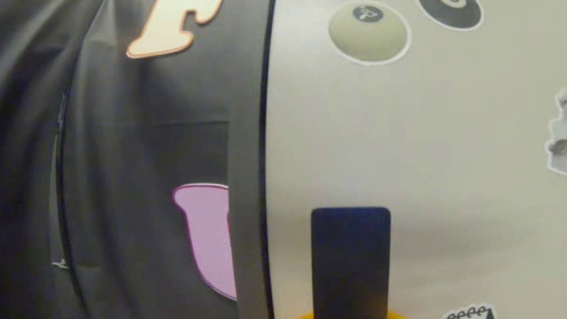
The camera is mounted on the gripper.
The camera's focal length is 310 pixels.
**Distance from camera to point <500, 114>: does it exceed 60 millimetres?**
Yes.

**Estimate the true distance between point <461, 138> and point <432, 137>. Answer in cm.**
1.5

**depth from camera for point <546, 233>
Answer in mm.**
121

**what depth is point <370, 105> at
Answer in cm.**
13.8

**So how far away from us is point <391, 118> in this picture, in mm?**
136

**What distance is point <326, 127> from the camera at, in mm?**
139

